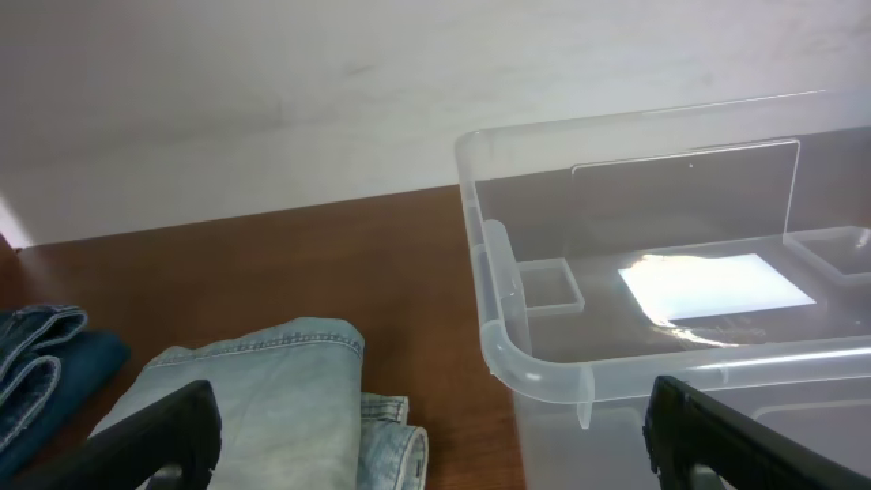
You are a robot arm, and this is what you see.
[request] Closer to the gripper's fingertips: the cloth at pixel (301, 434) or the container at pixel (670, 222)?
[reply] the cloth
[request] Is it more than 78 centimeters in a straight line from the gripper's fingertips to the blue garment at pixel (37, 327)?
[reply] no
